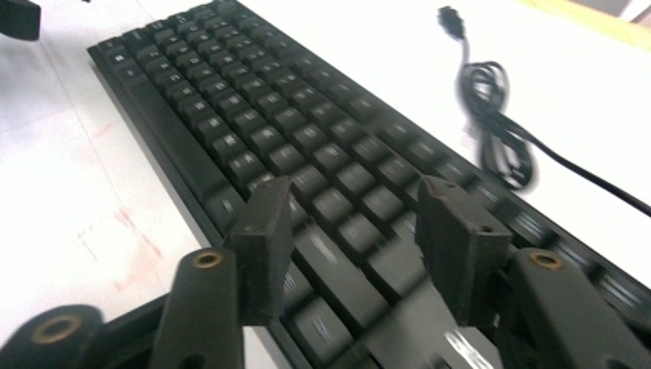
Compare the depth of point (429, 302) and point (444, 249); which is closer to the camera? Use a full sentence.
Of point (429, 302) and point (444, 249), nearest the camera position is point (444, 249).

What's the 3D distance point (57, 225) to point (429, 302)? Use a full sentence.
Measured point to point, point (57, 225) and point (429, 302) are 7.4 in apart.

I want to know how far point (43, 197) is from point (441, 33). Use a full sentence.
From point (43, 197) to point (441, 33) it is 12.4 in.

Depth estimate for point (43, 197), please. Use a full sentence.
Measured from the camera, point (43, 197) is 7.3 in away.

between point (476, 54) and point (519, 219) which is further from camera
Use a full sentence.
In this photo, of point (476, 54) and point (519, 219), the more distant one is point (476, 54).

